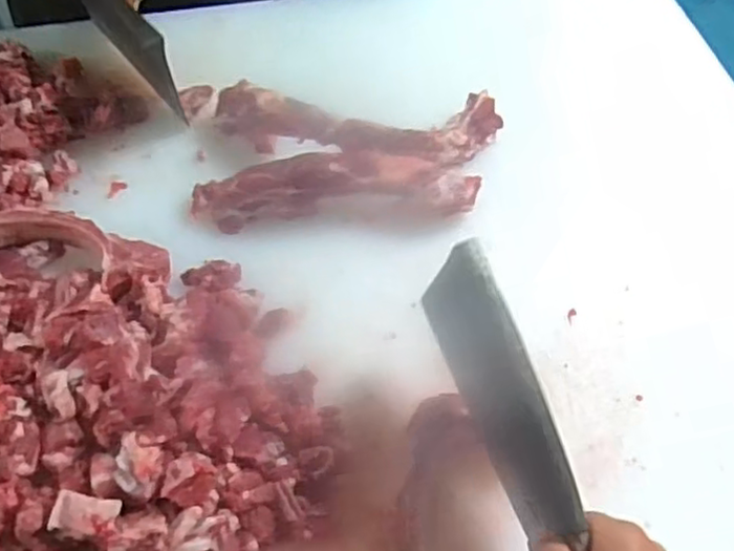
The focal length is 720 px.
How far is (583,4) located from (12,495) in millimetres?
783

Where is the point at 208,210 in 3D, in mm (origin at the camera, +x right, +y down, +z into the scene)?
(-151, -62, 685)

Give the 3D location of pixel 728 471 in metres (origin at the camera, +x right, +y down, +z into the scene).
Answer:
(0.296, 0.161, 0.587)

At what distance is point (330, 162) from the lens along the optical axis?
65.6cm

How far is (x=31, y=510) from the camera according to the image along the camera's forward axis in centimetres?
50.5

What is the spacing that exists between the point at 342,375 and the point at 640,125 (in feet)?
1.440

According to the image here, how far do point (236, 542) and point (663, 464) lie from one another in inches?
13.67

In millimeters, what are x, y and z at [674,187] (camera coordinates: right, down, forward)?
(317, -91, 735)

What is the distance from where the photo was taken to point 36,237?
0.645 metres

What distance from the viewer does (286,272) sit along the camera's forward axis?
666 mm

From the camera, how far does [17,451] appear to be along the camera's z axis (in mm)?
514

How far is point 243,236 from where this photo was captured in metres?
0.682

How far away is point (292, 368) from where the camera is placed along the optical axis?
1.983 feet

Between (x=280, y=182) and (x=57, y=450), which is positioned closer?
(x=57, y=450)

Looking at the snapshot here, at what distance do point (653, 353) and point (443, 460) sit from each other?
0.218 m

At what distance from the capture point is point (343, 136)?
68.4 centimetres

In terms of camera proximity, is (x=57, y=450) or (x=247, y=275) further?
(x=247, y=275)

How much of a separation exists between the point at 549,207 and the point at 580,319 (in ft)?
0.425

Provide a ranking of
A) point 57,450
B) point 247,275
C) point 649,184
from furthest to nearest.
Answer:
point 649,184 → point 247,275 → point 57,450

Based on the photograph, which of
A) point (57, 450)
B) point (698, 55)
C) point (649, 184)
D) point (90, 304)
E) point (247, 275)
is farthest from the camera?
point (698, 55)

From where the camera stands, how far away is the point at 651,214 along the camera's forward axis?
71.4 centimetres

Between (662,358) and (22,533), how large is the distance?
1.720 ft
